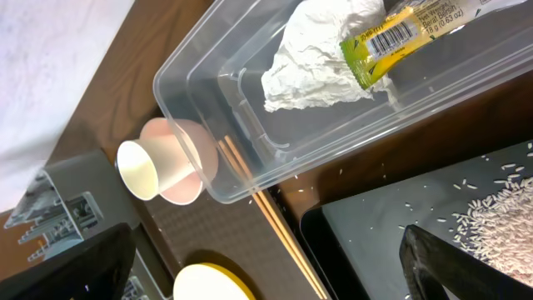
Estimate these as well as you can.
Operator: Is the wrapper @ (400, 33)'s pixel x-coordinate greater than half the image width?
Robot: Yes
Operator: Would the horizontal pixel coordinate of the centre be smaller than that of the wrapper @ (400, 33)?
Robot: Yes
